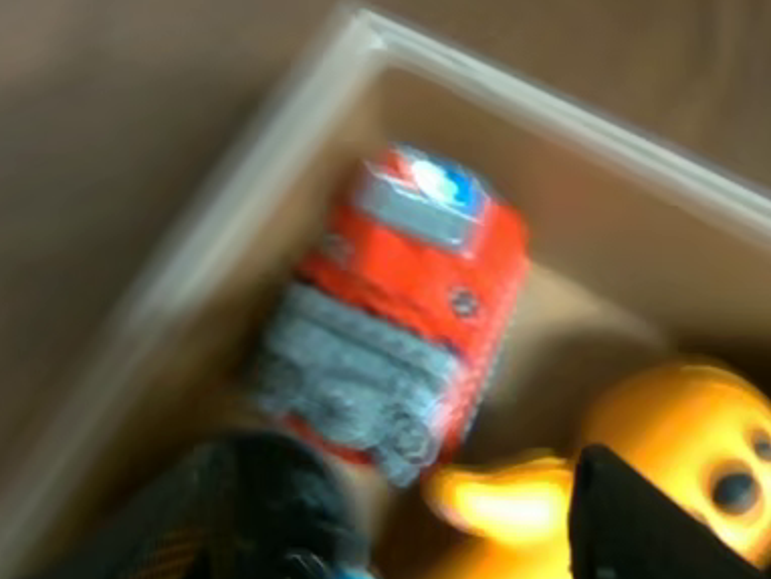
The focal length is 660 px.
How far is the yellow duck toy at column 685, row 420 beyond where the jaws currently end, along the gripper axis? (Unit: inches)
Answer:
3.1 in
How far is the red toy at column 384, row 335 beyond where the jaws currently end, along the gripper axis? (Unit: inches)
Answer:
3.7 in
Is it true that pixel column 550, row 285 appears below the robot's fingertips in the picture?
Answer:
no
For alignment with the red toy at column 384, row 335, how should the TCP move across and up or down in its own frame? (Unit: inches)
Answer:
left: 0.1 in and down: 1.5 in
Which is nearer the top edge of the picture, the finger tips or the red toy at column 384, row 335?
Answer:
the red toy at column 384, row 335
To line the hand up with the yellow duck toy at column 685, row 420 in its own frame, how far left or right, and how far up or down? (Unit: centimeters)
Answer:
right: 8.7 cm and down: 5.8 cm
